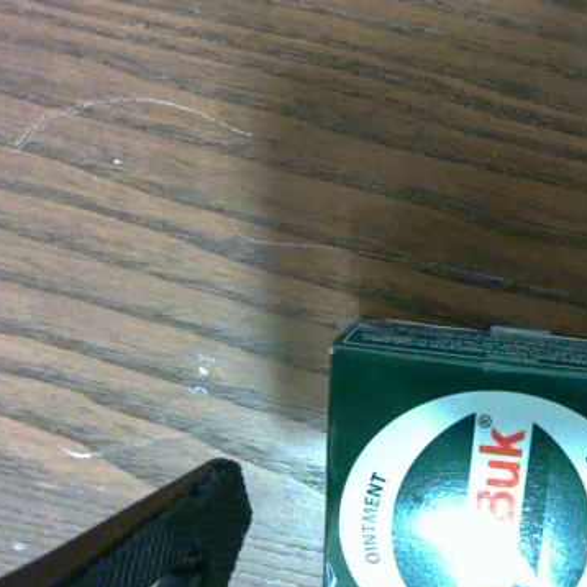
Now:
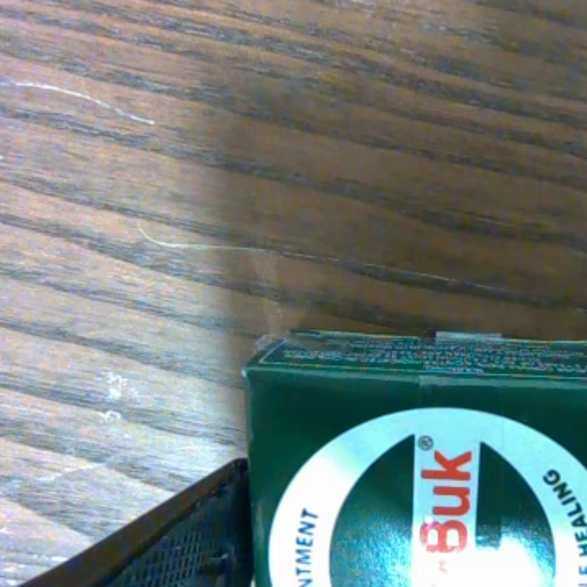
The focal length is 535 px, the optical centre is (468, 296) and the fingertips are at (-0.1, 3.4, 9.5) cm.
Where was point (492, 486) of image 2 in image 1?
[541, 463]
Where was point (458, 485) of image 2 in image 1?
[511, 460]
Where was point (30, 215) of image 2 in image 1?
[141, 213]
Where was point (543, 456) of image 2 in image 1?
out of view
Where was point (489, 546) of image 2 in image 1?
[534, 517]
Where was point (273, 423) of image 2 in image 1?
[352, 396]
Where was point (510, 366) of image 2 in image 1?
[562, 359]
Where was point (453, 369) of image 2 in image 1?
[511, 358]
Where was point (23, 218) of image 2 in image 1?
[135, 215]
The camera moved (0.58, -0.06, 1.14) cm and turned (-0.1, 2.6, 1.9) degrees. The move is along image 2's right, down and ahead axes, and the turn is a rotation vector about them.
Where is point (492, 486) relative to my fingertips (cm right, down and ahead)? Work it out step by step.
Same point in image 1: (541, 463)
Lens distortion: small
Without the rotation = (541, 463) rotated by (0.1, -2.6, -1.9) degrees = (522, 459)
Parallax in x = 522 - 492 = 30 px
Pixels from centre = 522 - 468 = 54 px
Depth = (focal length * move right - pixels from centre * move ahead) / parallax = (535 * 0.58 - 54 * 1.14) / 30 = (310.3 - 61.56) / 30 = 248.74 / 30 = 8.3 cm
Right of the camera = (x - centre x) * depth / focal length = (492 - 468) * 8.3 / 535 = 0.4 cm
Down from the camera = (y - centre y) * depth / focal length = (486 - 296) * 8.3 / 535 = 2.9 cm
From the fingertips = (right, down, depth) - fingertips = (0.4, 2.9, 8.3) - (-0.1, 3.4, 9.5) = (0.5, -0.5, -1.2) cm
If I closed now, would that point be between the fingertips? yes
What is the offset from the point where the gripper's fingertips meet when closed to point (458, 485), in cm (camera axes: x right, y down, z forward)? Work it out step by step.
Same point in image 1: (511, 460)
Lens distortion: small
Without the rotation = (511, 460) rotated by (0.1, -2.6, -1.9) degrees = (492, 457)
Parallax in x = 492 - 458 = 34 px
Pixels from centre = 492 - 468 = 24 px
Depth = (focal length * move right - pixels from centre * move ahead) / parallax = (535 * 0.58 - 24 * 1.14) / 34 = (310.3 - 27.36) / 34 = 282.94 / 34 = 8.3 cm
Right of the camera = (x - centre x) * depth / focal length = (458 - 468) * 8.3 / 535 = -0.2 cm
Down from the camera = (y - centre y) * depth / focal length = (485 - 296) * 8.3 / 535 = 2.9 cm
From the fingertips = (right, down, depth) - fingertips = (-0.2, 2.9, 8.3) - (-0.1, 3.4, 9.5) = (-0.1, -0.5, -1.2) cm
If I closed now, would that point be between the fingertips? yes
